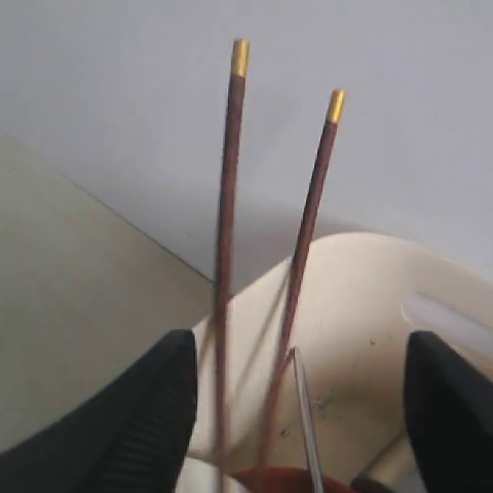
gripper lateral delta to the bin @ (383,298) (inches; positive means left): -2.0
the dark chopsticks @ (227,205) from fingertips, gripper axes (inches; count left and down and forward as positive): +2.0, +1.7, +10.1
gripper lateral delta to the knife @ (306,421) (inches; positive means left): -0.2
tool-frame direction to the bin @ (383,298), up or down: down
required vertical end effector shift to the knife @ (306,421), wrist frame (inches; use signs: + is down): +6.3
